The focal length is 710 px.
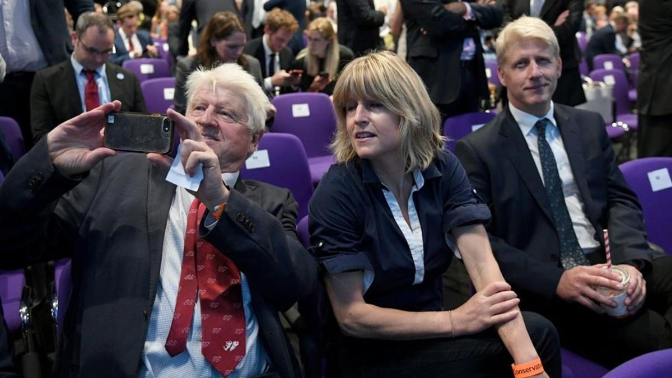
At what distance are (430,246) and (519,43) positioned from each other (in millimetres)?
989

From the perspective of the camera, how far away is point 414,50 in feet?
13.8

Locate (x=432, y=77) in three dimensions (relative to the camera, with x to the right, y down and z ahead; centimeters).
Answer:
(56, -65, 416)

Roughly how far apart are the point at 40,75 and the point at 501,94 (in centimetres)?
254

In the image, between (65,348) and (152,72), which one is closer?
(65,348)

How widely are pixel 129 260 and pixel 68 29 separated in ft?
9.38

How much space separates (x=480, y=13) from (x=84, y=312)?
10.2ft

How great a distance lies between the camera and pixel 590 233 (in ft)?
7.86

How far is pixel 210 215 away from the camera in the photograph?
164cm

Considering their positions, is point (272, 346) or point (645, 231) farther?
point (645, 231)

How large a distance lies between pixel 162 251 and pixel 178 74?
250cm

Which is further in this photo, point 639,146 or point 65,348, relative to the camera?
point 639,146

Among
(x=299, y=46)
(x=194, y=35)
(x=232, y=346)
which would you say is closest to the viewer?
(x=232, y=346)

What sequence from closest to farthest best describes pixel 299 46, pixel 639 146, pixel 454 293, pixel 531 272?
1. pixel 531 272
2. pixel 454 293
3. pixel 639 146
4. pixel 299 46

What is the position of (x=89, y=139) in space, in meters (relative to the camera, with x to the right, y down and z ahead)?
(-0.57, -0.11, 1.65)

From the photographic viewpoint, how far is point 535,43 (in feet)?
8.23

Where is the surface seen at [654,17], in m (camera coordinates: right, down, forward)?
(1.79, -0.96, 4.00)

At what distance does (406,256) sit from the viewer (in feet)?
6.13

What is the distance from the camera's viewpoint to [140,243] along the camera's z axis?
170 cm

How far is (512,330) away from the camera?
177cm

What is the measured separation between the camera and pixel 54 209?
169 centimetres

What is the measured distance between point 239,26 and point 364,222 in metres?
2.50

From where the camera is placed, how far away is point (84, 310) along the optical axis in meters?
1.65
